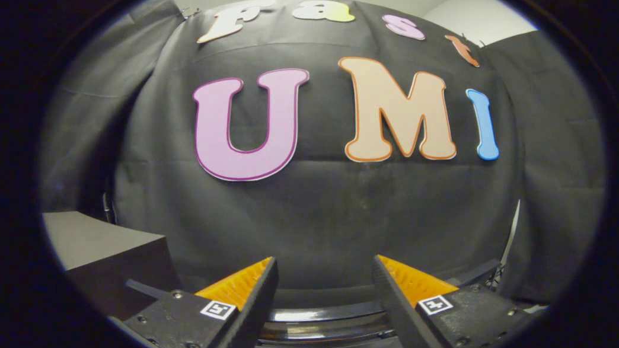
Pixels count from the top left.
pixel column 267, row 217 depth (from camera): 165mm
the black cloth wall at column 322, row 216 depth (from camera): 165mm
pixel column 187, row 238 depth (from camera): 164mm
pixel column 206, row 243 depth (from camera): 164mm
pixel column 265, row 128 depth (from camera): 167mm
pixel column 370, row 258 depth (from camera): 164mm
